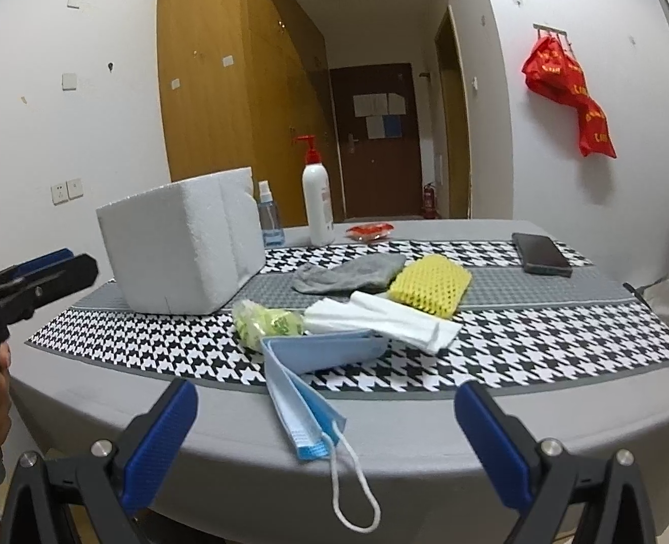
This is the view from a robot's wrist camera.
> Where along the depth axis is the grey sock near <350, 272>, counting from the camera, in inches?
15.5 inches
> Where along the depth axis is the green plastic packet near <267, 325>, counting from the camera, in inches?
10.0 inches
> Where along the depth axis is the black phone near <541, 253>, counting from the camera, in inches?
15.7 inches
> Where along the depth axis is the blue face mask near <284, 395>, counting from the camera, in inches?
7.3 inches
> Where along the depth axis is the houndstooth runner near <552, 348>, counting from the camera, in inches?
8.7 inches
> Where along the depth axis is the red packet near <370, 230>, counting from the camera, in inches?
21.4 inches
